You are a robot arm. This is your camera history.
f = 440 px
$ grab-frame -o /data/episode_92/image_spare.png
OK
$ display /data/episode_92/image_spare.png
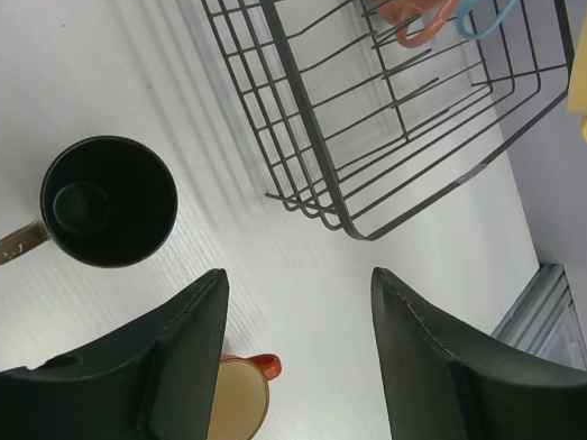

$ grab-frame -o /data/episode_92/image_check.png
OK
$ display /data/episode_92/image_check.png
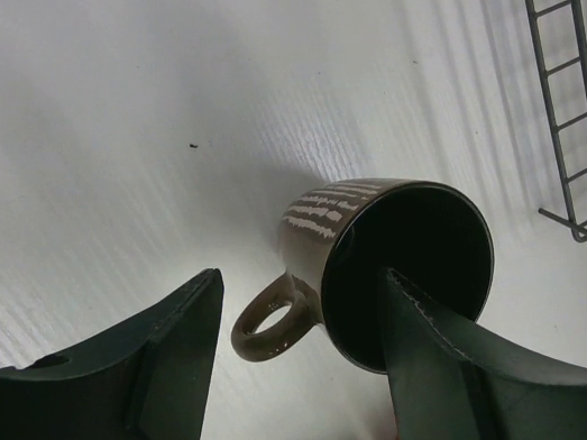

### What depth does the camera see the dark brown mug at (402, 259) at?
19.7 centimetres

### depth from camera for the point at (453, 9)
22.7 centimetres

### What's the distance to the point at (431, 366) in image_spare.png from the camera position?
8.0 centimetres

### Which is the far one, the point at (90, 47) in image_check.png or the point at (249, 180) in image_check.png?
The point at (249, 180) in image_check.png

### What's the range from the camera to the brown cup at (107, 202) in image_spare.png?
29.8 centimetres

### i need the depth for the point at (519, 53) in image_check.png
24.4 centimetres

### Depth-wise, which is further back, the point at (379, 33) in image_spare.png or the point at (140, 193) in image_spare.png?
The point at (379, 33) in image_spare.png

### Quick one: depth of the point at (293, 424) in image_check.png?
24.1 centimetres

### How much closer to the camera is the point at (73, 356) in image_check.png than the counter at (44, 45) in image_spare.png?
20.3 centimetres

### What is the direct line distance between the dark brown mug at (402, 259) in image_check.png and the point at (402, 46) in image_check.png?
10.8 centimetres

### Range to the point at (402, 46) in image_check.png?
22.1 centimetres

